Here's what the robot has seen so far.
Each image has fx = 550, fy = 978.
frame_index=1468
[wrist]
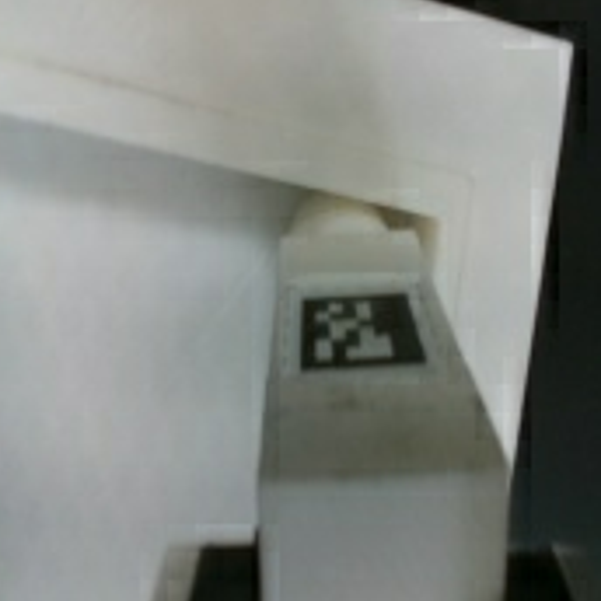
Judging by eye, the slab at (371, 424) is 70 mm from the camera.
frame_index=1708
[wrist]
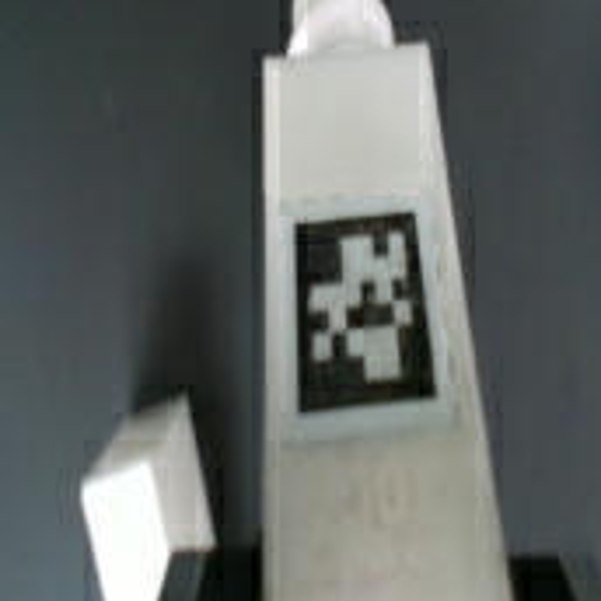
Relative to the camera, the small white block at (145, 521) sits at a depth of 154 mm.
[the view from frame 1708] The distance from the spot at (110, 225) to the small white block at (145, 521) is 56 mm.
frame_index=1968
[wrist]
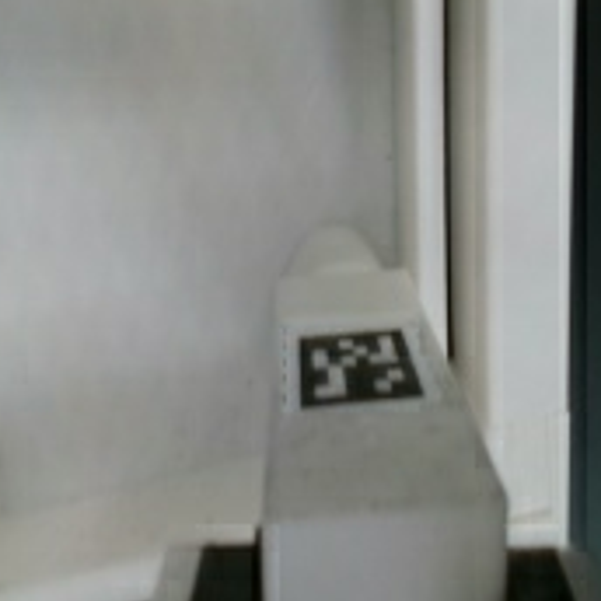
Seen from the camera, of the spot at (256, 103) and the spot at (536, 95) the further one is the spot at (256, 103).
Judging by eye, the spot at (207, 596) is 78 mm from the camera.
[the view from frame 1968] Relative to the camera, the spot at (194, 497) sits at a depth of 156 mm.
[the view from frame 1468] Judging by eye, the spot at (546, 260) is 161 mm from the camera.
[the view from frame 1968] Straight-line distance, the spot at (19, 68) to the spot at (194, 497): 76 mm.
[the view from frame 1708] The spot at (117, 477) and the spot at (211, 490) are 39 mm apart.
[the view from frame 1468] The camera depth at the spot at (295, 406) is 74 mm.
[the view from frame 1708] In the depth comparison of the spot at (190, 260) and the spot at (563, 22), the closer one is the spot at (563, 22).
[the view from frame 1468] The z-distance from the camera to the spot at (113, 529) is 164 mm.
